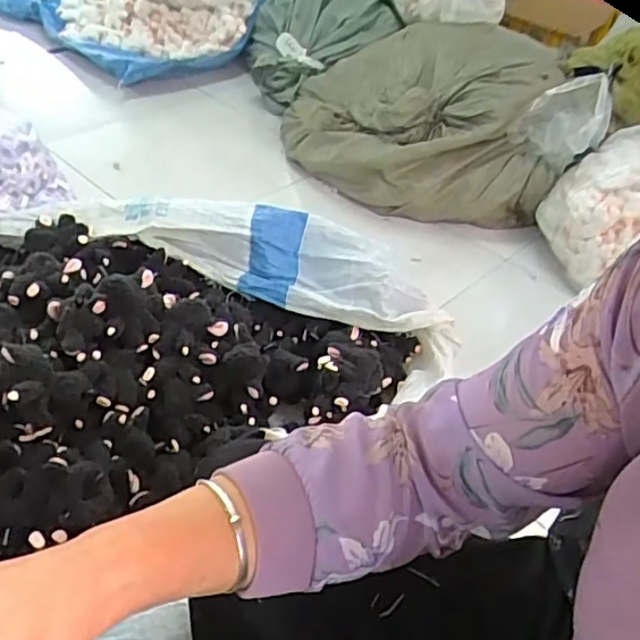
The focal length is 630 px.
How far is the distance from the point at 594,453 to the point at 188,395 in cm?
77.6

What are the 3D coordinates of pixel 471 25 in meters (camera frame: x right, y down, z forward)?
(0.463, -0.900, 1.933)

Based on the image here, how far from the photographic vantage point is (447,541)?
421 millimetres

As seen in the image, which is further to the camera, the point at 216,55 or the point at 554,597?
the point at 216,55

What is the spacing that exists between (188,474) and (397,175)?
916 millimetres

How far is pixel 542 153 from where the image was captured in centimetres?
152.9

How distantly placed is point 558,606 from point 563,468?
0.185 meters

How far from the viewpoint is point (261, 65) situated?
78.19 inches

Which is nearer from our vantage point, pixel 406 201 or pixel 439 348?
pixel 439 348

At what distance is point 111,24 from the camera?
2.164 meters

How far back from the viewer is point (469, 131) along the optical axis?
151.1 centimetres

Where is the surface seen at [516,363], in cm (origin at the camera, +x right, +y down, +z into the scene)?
(11.5, 2.6, 37.0)

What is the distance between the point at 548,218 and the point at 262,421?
891 millimetres

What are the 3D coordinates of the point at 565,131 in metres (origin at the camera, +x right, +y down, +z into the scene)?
(0.581, -0.447, 1.496)

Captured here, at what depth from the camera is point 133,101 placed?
6.711 feet

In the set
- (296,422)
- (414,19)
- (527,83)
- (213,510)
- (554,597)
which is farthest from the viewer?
(414,19)

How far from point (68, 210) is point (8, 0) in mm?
1389

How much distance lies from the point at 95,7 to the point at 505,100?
149.7cm

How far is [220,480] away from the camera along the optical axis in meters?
0.377

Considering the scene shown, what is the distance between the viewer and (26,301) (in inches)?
41.70

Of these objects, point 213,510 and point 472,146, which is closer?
point 213,510

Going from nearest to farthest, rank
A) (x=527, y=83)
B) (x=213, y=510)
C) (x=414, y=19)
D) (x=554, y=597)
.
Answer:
(x=213, y=510), (x=554, y=597), (x=527, y=83), (x=414, y=19)

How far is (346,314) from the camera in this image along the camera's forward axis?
1.157 meters
